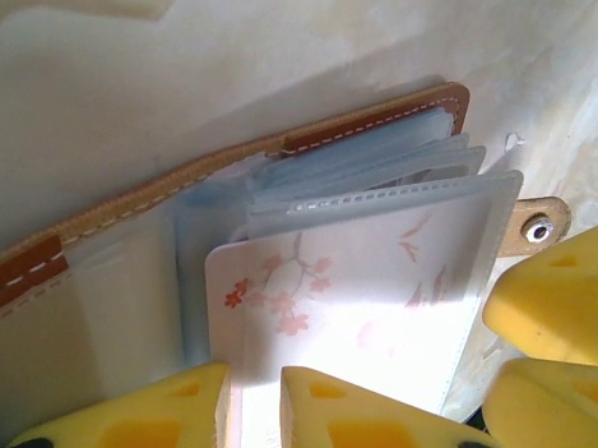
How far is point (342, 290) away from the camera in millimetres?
93

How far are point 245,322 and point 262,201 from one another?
2.2 cm

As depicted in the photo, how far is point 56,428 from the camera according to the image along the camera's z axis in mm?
65

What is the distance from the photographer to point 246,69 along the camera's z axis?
0.078 metres

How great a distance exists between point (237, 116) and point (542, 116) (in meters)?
0.135

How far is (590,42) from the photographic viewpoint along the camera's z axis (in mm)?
176

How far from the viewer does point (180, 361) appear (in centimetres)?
9.8

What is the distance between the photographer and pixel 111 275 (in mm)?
78

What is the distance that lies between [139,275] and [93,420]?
24 mm

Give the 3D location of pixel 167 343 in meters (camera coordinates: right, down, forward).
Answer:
(-0.025, 0.022, 0.093)

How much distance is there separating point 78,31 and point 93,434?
0.052 meters

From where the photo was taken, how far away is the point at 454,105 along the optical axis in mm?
128

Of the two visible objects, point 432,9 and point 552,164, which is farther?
point 552,164

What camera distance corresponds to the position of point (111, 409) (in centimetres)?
7.1

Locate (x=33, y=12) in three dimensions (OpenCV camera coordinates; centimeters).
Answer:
(-3.0, -2.4, 5.3)

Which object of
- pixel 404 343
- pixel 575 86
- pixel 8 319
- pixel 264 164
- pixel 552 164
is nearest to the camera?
pixel 8 319

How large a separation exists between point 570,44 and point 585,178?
111mm

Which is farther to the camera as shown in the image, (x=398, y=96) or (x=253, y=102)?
(x=398, y=96)

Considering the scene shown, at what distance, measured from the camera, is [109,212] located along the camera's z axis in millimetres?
72

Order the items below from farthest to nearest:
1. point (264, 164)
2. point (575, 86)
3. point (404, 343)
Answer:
point (575, 86) > point (404, 343) > point (264, 164)

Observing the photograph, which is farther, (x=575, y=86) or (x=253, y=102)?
(x=575, y=86)

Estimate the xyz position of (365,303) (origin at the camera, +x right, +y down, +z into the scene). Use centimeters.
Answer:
(1.2, 1.5, 9.7)

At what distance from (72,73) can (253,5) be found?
2.9 centimetres
